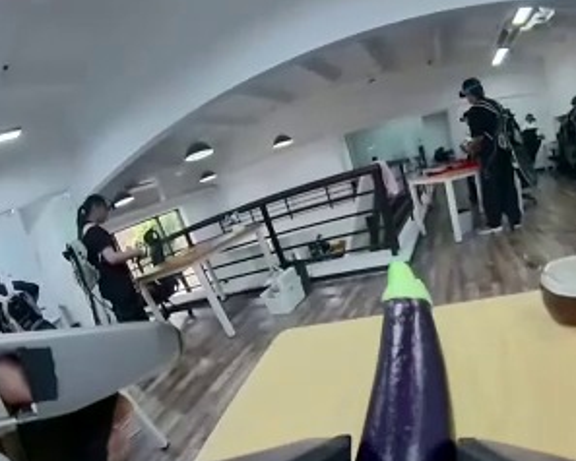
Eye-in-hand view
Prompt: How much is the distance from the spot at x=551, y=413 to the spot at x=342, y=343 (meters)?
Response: 0.32

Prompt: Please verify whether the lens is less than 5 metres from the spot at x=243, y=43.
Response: yes

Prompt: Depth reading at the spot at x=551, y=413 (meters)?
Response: 0.16

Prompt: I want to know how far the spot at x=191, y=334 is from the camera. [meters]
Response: 3.23

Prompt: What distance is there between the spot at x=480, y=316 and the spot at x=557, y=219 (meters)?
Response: 3.41

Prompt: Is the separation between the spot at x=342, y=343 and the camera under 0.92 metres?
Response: yes

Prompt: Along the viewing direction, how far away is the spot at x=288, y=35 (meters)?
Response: 2.73

